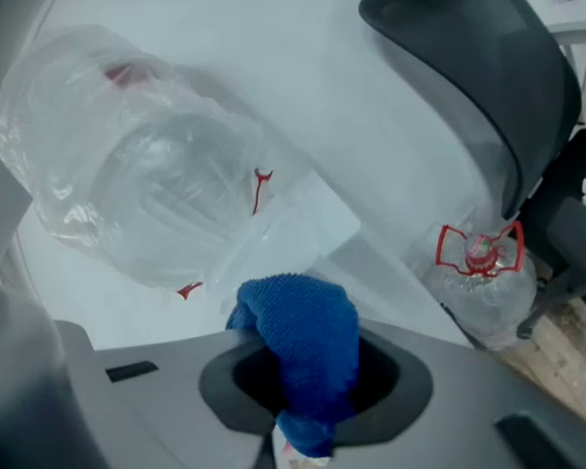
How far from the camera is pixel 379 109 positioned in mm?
284

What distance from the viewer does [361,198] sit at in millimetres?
362

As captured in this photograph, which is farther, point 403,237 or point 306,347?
point 403,237

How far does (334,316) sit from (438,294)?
47.4 centimetres

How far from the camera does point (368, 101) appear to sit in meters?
0.278

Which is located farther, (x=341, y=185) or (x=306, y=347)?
(x=341, y=185)

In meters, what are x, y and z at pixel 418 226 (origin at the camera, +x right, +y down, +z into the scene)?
(0.325, -0.021, 0.385)

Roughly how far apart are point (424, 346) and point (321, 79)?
40.3 centimetres

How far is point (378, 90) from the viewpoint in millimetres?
264

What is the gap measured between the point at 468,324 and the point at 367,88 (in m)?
0.595

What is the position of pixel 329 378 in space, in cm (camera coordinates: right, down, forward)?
(1.3, 5.8, 5.8)

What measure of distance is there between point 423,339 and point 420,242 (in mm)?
447

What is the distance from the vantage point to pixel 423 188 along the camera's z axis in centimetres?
34.9

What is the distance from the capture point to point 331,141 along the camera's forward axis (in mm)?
319

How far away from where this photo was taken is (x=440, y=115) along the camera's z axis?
0.274 m

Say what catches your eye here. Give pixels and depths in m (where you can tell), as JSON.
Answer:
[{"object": "white water dispenser", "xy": [326, 215]}, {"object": "clear plastic-wrapped water bottle", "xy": [145, 171]}, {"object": "blue terry cloth", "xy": [300, 338], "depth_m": 0.066}]

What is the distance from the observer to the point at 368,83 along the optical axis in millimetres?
259

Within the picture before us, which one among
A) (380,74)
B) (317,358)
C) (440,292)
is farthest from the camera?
(440,292)
